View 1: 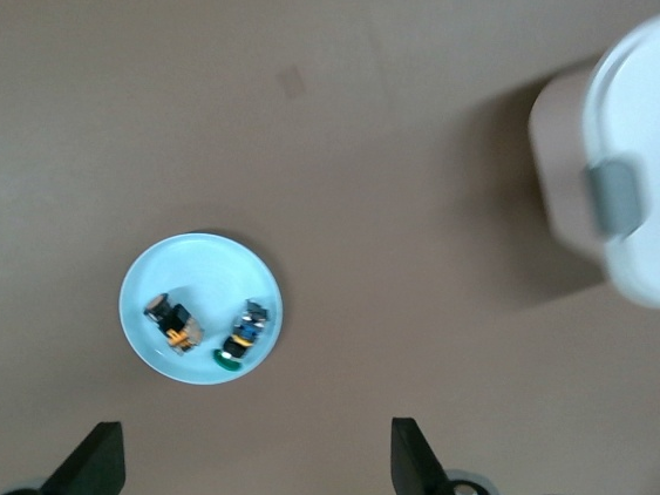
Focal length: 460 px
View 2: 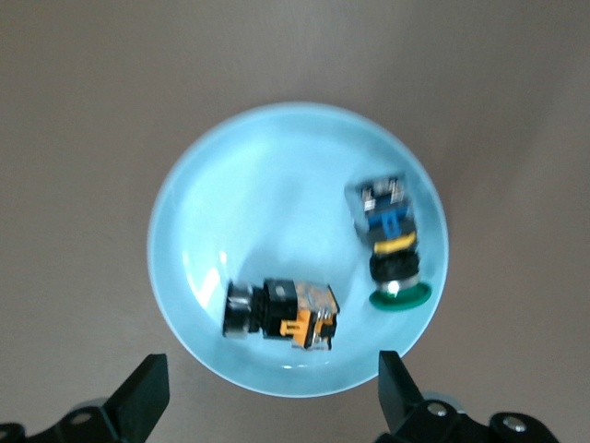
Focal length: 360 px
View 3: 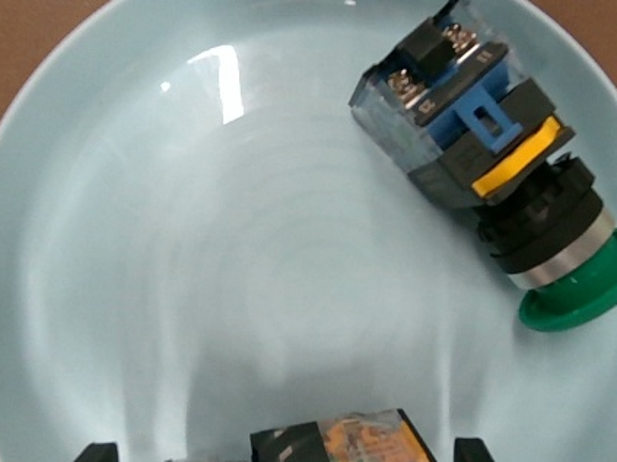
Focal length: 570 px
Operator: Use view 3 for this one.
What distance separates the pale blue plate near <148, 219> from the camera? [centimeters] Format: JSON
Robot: {"value_cm": 15.9}
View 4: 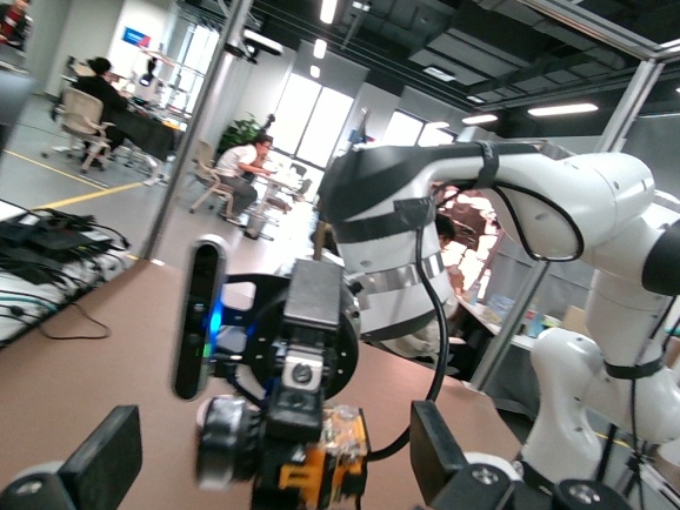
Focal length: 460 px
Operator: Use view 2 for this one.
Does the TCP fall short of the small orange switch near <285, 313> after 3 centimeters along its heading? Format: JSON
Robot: {"value": true}
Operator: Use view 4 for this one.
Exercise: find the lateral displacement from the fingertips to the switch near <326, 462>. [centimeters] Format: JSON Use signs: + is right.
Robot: {"right_cm": 2.0}
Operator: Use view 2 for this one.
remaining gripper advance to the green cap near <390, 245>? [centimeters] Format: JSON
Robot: {"value_cm": 4.1}
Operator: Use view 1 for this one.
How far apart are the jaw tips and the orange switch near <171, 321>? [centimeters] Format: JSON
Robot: {"value_cm": 36.6}
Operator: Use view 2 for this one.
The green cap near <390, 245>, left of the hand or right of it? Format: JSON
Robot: {"value": "right"}
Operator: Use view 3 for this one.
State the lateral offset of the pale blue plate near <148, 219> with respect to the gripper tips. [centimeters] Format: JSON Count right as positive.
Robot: {"right_cm": -4.0}
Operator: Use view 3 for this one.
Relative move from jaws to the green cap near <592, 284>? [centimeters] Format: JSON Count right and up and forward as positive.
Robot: {"right_cm": 7.4, "up_cm": 5.4, "forward_cm": -2.5}
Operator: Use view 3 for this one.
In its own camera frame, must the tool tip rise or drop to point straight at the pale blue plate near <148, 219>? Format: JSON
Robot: {"value": "up"}
